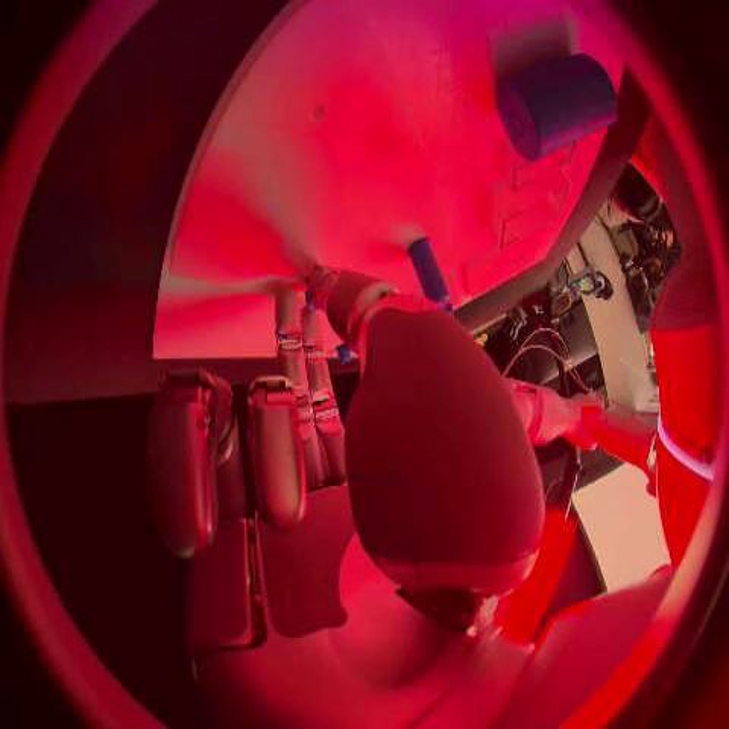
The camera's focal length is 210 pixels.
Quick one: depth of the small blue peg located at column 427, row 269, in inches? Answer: 4.8
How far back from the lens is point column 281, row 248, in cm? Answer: 9.9
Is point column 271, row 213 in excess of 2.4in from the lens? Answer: yes
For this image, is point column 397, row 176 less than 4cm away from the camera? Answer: no
